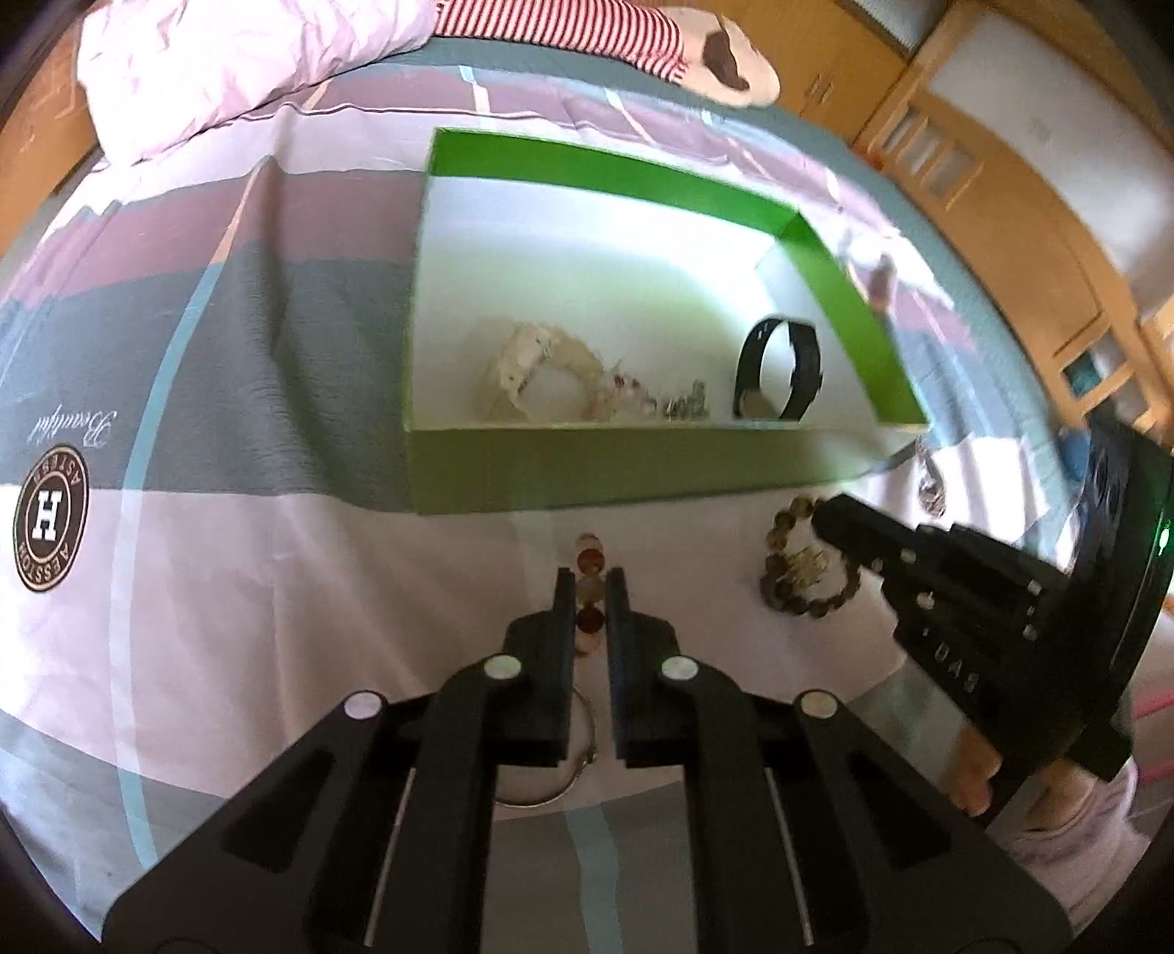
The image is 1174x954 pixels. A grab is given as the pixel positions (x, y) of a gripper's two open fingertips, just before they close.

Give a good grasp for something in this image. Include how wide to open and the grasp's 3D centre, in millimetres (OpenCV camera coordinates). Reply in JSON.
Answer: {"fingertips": [[731, 418], [764, 504]], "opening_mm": 43, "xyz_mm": [70, -3, 190]}

